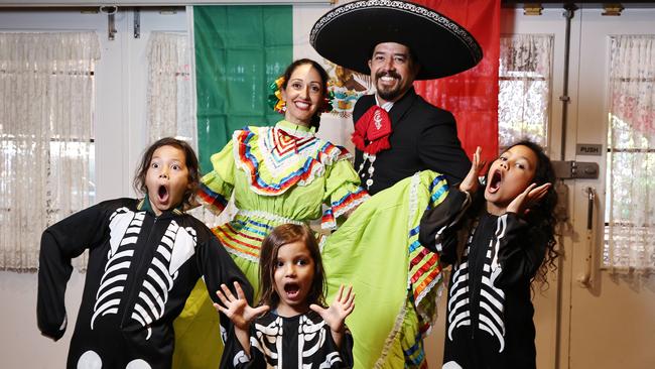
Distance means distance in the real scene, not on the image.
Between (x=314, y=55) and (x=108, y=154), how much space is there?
1.20 m

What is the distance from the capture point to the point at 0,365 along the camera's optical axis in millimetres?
4078

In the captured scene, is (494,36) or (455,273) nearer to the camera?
(455,273)

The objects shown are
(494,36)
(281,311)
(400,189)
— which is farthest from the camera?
(494,36)

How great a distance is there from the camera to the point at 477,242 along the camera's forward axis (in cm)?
229

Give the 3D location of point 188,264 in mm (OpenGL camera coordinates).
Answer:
(-434, -251, -2355)

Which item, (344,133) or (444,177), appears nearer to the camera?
(444,177)

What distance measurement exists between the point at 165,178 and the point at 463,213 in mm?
926

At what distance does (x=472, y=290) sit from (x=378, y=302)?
36 cm

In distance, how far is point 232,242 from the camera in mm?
2617

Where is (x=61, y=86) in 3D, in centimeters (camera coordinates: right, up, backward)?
(-139, 51, -393)

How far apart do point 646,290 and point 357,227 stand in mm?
1944

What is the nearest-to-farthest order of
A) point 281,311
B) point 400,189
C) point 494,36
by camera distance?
point 281,311 < point 400,189 < point 494,36

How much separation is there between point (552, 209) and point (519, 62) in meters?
1.51

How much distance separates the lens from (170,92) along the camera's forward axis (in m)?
3.86

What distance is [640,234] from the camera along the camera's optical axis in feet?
12.2

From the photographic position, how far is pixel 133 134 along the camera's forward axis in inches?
154

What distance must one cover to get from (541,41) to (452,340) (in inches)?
76.3

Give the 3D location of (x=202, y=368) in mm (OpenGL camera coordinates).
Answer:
(-444, -651, -2662)

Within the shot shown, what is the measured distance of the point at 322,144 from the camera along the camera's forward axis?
270cm

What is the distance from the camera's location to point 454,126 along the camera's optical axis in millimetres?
2627

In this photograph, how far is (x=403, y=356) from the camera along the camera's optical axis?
2521 millimetres

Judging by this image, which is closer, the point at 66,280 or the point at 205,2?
the point at 66,280
